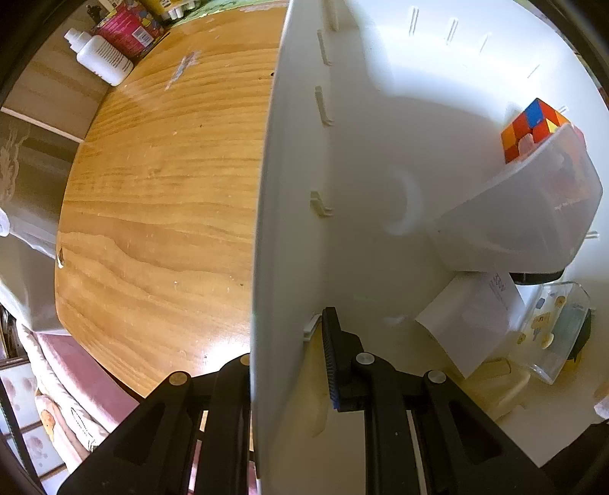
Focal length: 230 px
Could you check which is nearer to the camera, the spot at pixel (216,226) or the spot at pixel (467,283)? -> spot at pixel (467,283)
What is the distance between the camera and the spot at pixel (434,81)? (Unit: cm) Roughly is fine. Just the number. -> 12
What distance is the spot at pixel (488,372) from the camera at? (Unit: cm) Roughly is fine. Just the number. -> 11
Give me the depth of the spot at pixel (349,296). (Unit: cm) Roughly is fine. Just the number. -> 13
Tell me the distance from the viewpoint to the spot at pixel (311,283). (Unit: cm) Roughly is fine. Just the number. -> 11
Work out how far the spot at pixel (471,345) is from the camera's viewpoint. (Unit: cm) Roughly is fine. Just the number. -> 9
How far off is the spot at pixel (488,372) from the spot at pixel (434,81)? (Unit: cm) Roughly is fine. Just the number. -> 22
